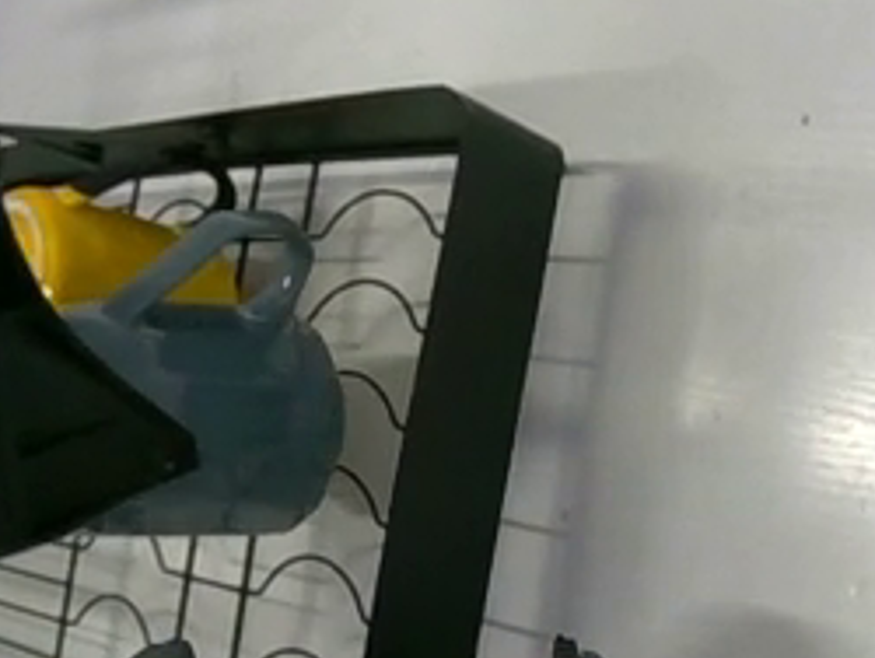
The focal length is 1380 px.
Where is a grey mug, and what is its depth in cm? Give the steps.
Position in the image: (243, 376)
Endpoints: (188, 233), (228, 535)
Size in the image = √((228 - 188)² + (535 - 233)²) = 305 px
True size ≈ 10.1 cm
Distance = focal length · true size / size in the image = 1380 · 10.1 / 305 = 45.7 cm
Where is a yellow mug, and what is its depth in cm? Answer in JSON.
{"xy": [89, 250], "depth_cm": 51.8}
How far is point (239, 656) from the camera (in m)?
0.557
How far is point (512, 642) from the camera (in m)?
0.477
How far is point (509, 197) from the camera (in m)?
0.442
